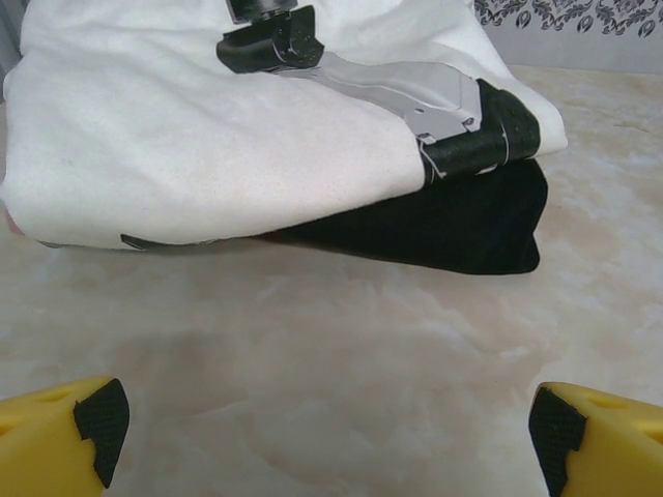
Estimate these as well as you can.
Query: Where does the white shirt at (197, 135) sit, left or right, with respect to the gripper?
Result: Looks like left.
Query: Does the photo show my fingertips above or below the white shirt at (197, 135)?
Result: In the photo, the fingertips are below the white shirt at (197, 135).
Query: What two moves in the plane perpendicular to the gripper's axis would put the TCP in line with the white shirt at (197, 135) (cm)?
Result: Move the gripper 5.2cm to the left and 4.3cm up.
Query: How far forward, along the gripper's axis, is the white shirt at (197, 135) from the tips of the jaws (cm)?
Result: 9.6cm from the fingertips.
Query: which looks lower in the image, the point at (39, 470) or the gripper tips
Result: The point at (39, 470) is lower in the image.
